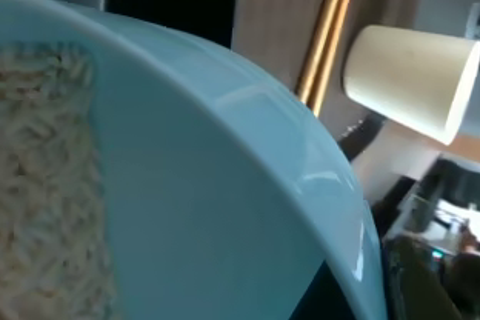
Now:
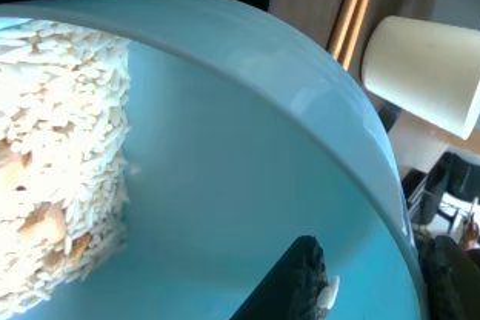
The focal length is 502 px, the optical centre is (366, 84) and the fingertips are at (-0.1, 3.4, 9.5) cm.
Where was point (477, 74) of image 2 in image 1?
[456, 80]
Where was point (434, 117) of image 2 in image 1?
[417, 124]
